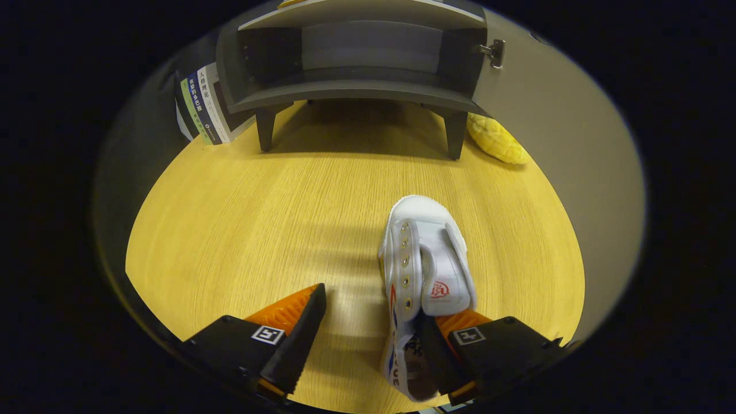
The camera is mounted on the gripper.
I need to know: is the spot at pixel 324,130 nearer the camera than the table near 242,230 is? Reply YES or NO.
NO
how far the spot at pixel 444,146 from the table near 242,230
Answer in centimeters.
37.0 centimeters
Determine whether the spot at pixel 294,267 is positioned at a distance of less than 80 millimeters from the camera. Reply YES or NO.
NO
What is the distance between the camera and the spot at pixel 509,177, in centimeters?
28.6 centimeters
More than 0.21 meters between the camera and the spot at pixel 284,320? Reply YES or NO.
NO
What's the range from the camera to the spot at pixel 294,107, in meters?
0.415 meters
